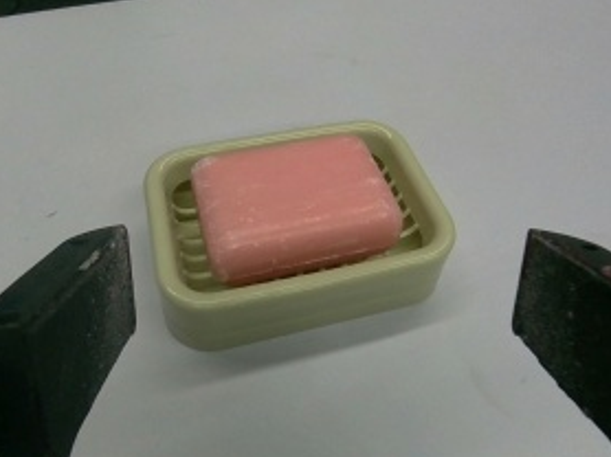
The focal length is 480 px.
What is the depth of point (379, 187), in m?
0.188
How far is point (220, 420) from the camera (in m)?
0.177
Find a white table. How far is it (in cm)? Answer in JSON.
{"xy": [579, 93], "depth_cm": 30.6}
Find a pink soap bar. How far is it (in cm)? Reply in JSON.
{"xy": [295, 203], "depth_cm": 18.2}
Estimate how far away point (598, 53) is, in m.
0.334
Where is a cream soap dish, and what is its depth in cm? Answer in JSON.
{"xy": [302, 299], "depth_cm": 18.1}
